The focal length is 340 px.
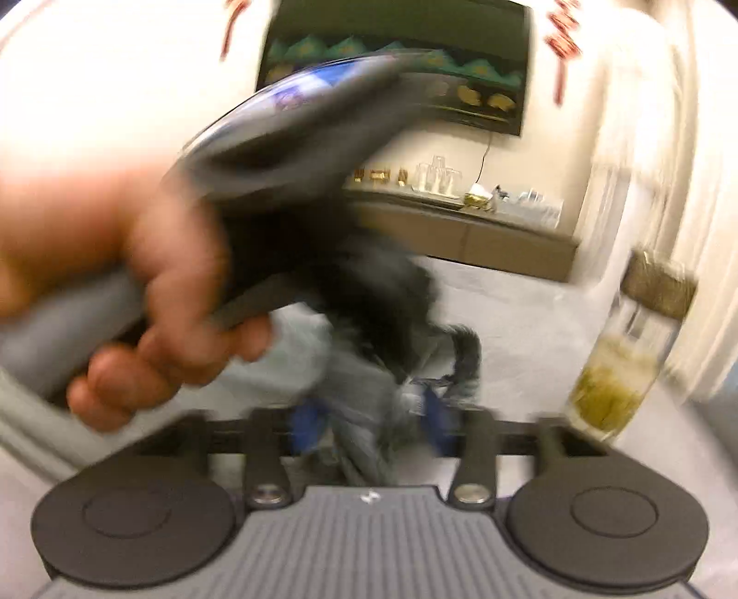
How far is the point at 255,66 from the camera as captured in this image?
1.54 m

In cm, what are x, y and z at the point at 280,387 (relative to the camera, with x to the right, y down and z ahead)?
(-7.0, 5.5, 25.3)

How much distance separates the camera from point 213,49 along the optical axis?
1461 millimetres

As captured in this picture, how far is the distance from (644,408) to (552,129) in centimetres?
200.5

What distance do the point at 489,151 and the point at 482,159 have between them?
6.4 cm

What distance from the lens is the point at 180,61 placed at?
1477 mm

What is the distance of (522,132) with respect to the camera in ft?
5.52

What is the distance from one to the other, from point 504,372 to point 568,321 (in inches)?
8.83

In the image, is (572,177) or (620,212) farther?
(572,177)

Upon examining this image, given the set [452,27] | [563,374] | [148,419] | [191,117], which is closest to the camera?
[148,419]

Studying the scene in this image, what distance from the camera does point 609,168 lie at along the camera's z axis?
1.41 metres

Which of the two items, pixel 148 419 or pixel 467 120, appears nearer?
pixel 148 419

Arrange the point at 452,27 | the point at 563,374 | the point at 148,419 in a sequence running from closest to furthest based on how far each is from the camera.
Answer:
the point at 148,419, the point at 563,374, the point at 452,27

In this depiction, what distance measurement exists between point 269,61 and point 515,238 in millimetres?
1668

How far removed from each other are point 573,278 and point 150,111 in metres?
2.88

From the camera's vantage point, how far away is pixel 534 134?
1.67 metres

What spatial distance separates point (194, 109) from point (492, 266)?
6.667ft

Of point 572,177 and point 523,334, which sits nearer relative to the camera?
point 523,334

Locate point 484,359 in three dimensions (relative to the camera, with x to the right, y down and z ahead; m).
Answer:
(0.113, 0.043, 0.329)

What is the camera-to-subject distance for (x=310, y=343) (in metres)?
0.31

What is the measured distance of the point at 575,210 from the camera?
186.5 cm

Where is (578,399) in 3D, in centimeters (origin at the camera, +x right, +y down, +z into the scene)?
(19.4, 7.8, 27.2)

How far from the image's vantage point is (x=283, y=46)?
55.44 inches
